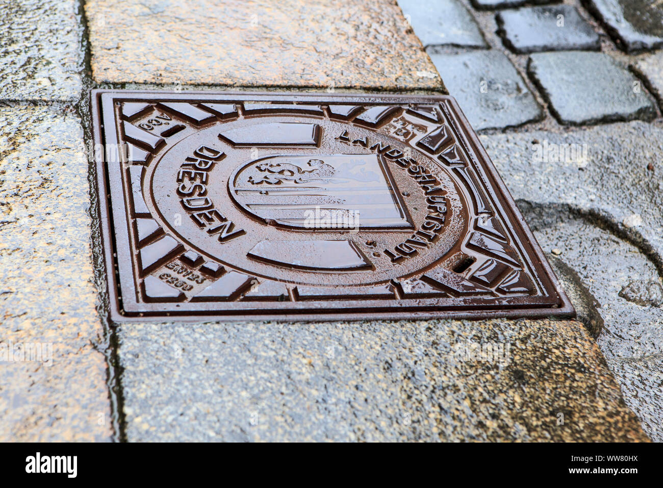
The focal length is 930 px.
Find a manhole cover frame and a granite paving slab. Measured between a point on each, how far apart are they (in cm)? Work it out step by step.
Manhole cover frame: pixel (309, 309), depth ≈ 78.9 cm
Granite paving slab: pixel (368, 384), depth ≈ 74.7 cm
Offset across the image ≈ 7.5 cm
Depth offset = 78.9 - 74.7 = 4.2 cm
Distance = sqrt(offset across the image^2 + depth offset^2) = sqrt(7.5^2 + 4.2^2) = 8.6 cm
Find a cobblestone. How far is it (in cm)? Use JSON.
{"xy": [589, 88], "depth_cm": 119.2}
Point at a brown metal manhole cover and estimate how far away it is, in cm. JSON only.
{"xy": [307, 210], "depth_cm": 86.8}
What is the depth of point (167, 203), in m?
0.85
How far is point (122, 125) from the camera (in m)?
0.94
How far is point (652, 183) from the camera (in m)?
1.07
